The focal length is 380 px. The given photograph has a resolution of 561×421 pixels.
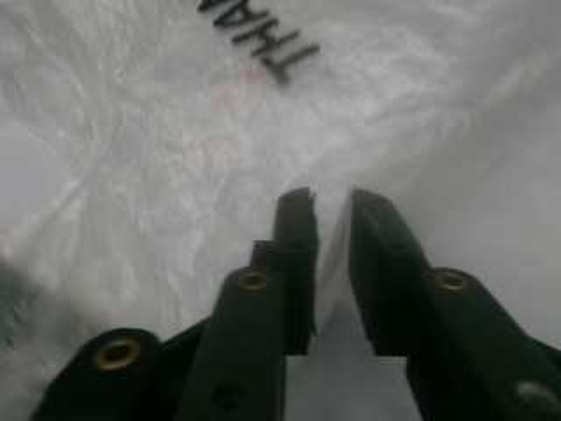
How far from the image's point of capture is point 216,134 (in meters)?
0.167

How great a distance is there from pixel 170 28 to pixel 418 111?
128 mm

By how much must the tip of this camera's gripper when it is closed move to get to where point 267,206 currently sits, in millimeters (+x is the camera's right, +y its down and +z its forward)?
(-20, -8, 31)

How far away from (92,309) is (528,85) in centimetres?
18.8

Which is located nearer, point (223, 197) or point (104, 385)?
point (104, 385)

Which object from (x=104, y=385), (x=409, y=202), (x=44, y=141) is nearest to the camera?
(x=104, y=385)

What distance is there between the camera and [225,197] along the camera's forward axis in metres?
0.153

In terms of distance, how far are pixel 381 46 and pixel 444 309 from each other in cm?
14.0

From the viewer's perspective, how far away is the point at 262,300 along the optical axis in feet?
0.223

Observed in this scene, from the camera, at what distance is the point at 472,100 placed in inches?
5.67

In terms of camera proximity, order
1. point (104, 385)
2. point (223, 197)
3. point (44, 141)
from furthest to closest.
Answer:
1. point (44, 141)
2. point (223, 197)
3. point (104, 385)

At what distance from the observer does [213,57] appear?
0.182m

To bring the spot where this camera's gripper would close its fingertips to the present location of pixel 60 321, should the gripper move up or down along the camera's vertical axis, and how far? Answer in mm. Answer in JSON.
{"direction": "down", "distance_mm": 34}

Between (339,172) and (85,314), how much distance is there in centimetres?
10.6

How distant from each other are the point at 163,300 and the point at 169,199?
0.043m

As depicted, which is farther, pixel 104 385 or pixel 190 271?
pixel 190 271

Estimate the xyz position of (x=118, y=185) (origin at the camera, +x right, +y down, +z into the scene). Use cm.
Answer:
(-6.9, -1.1, 16.7)

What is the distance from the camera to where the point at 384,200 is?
0.098 metres

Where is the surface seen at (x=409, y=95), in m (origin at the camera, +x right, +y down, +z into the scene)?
(0.053, -0.047, 0.153)

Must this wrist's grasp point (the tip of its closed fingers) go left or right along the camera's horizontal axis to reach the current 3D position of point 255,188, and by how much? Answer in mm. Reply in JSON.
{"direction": "left", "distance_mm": 25}

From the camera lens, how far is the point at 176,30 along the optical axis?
0.190m

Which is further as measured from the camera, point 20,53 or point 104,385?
point 20,53

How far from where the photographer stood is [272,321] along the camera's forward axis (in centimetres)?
6.3

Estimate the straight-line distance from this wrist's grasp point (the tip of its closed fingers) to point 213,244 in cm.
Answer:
5.0

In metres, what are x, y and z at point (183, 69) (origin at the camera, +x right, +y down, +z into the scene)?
(-0.046, -0.067, 0.183)

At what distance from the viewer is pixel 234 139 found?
6.48 inches

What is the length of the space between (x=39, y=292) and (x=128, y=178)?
5.5cm
